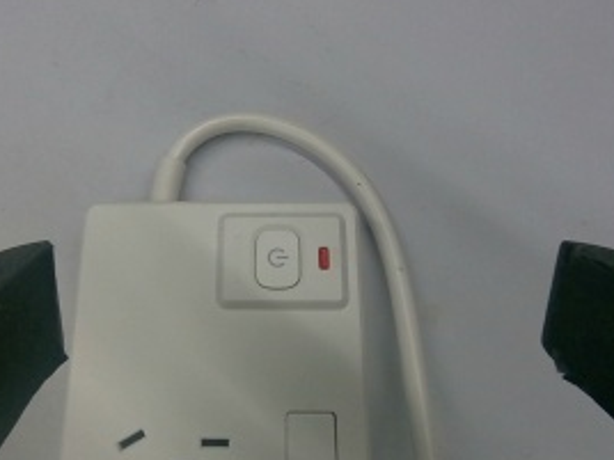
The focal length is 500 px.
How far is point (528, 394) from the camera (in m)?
0.158
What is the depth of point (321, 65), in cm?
19.6
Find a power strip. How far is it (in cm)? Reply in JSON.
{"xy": [216, 415], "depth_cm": 13.8}
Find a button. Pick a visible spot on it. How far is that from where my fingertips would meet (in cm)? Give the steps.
Where the fingertips would meet: pixel (292, 254), depth ≈ 11.2 cm
Button: pixel (276, 243), depth ≈ 14.9 cm
Ahead = object depth - fingertip depth = 14.9 - 11.2 = 3.7 cm
Right of the fingertips ≈ -0.2 cm
Down from the fingertips ≈ -0.1 cm
Straight-line distance = √(ahead² + right² + down²) = √(3.7² + (-0.2)² + (-0.1)²) = 3.7 cm
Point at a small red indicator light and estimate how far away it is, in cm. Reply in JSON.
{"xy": [324, 250], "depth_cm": 14.8}
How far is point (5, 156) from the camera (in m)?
0.191
